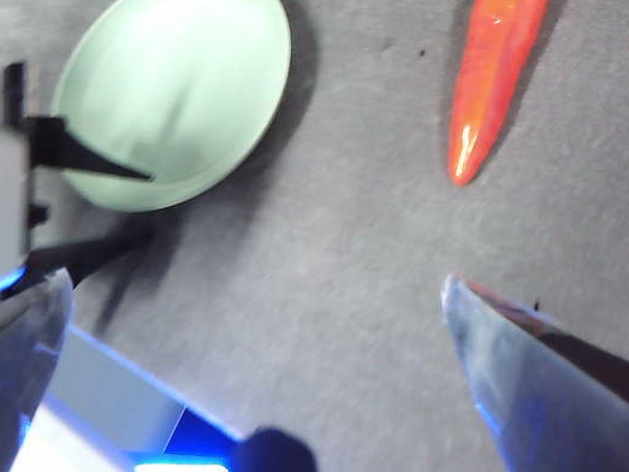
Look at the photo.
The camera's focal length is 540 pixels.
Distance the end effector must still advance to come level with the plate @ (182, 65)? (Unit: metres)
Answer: 0.316 m
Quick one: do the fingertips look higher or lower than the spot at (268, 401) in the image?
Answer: Higher
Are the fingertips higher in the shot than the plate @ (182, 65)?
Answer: No
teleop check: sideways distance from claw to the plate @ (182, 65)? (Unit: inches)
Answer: Left by 2.4 in
